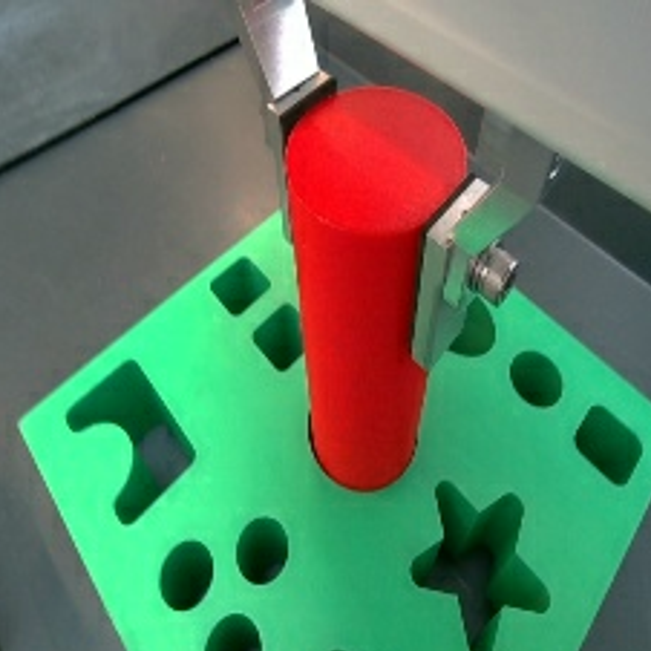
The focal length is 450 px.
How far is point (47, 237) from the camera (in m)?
0.34
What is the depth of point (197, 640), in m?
0.17
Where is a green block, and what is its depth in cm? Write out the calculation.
Location: (315, 586)
Edge pixels: (68, 381), (587, 630)
Size in pixels = sqrt((587 - 68)^2 + (630 - 381)^2) = 576 px
Actual size ≈ 24.9 cm
Distance = focal length * actual size / size in pixels = 450 * 24.9 / 576 = 19.5 cm
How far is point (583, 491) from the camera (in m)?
0.20
